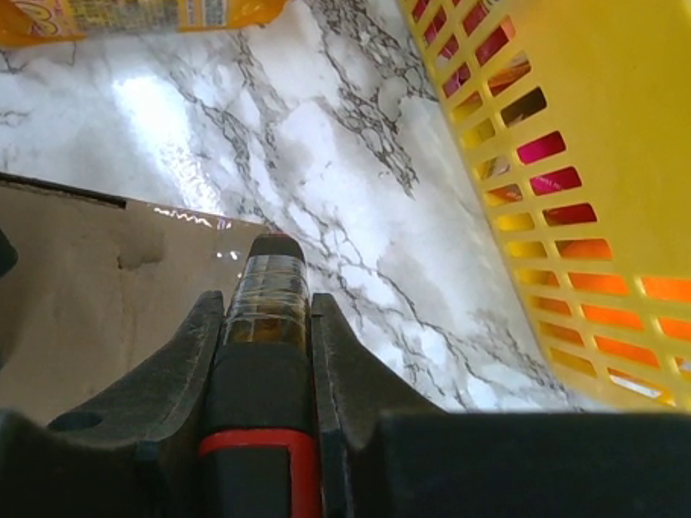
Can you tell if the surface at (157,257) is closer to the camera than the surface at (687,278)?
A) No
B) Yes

A

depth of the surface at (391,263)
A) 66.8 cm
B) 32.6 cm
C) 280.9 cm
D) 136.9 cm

B

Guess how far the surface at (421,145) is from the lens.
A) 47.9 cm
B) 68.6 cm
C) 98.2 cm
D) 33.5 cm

D

